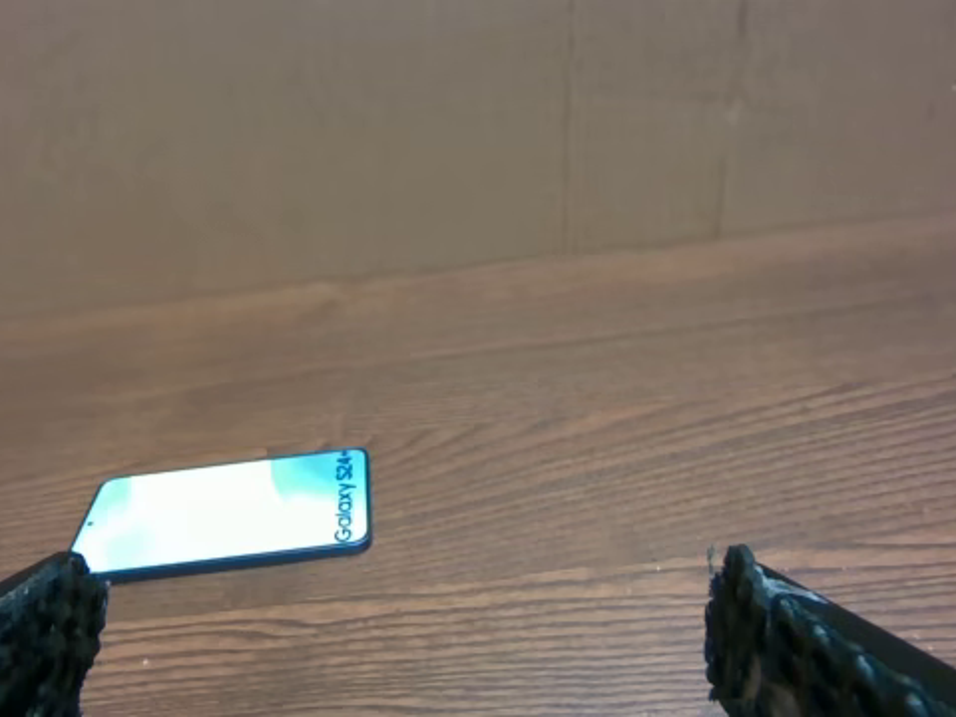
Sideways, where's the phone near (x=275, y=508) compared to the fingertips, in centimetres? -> 7.2 cm to the left
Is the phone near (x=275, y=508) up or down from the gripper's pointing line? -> down
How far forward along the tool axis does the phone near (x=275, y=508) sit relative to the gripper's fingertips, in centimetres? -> 20.4 cm
